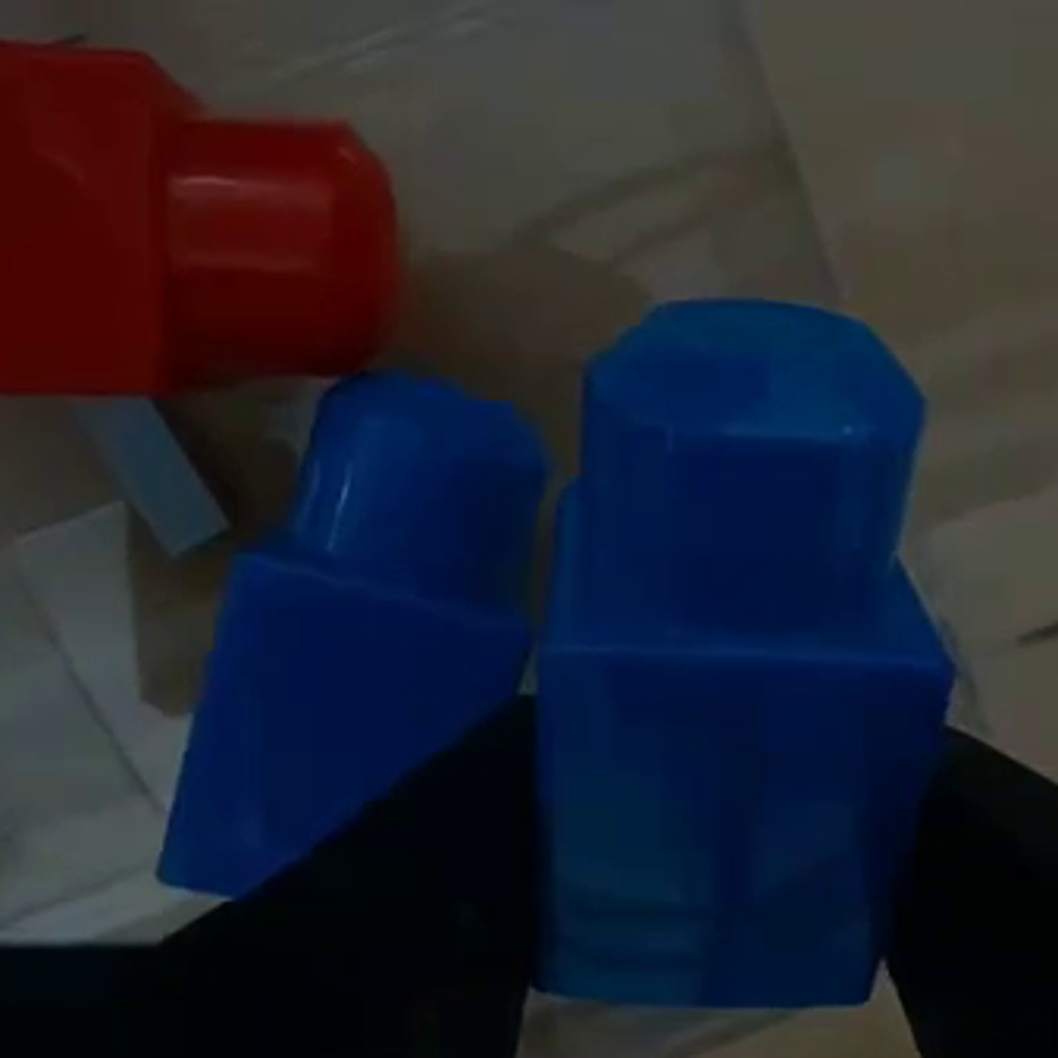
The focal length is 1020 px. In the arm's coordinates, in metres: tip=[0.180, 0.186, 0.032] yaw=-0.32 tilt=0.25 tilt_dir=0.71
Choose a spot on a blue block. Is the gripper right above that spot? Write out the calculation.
Blue block: pixel (727, 743)
Going straight down, the gripper lands at: (714, 749)
Gap right in the image ≈ -0.005 m
Gap up in the image ≈ 0.010 m
Image right, in the arm's axes = (cos(yaw), sin(yaw)) = (cos(-0.32), sin(-0.32)) = (0.949, -0.315)
Image up, in the arm's axes = (-sin(yaw), cos(yaw)) = (0.315, 0.949)
Move = gap right · image right + gap up · image up = -0.005 · (0.949, -0.315) + 0.010 · (0.315, 0.949) = (-0.002, 0.011) m
Goal = tip + move = (0.180, 0.186) + (-0.002, 0.011) = (0.178, 0.197) m
Length of the move = √((-0.002)² + 0.011²) = 0.011 m
Lined up (within 0.02 m)? 0.011 < 0.02, so yes
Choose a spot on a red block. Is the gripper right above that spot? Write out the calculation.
Red block: pixel (20, 208)
Going straight down, the gripper lands at: (714, 749)
Gap right in the image ≈ -0.066 m
Gap up in the image ≈ 0.055 m
Image right, in the arm's axes = (cos(yaw), sin(yaw)) = (cos(-0.32), sin(-0.32)) = (0.949, -0.315)
Image up, in the arm's axes = (-sin(yaw), cos(yaw)) = (0.315, 0.949)
Move = gap right · image right + gap up · image up = -0.066 · (0.949, -0.315) + 0.055 · (0.315, 0.949) = (-0.045, 0.073) m
Goal = tip + move = (0.180, 0.186) + (-0.045, 0.073) = (0.135, 0.259) m
Length of the move = √((-0.045)² + 0.073²) = 0.086 m
Lined up (within 0.02 m)? 0.086 ≥ 0.02, so no
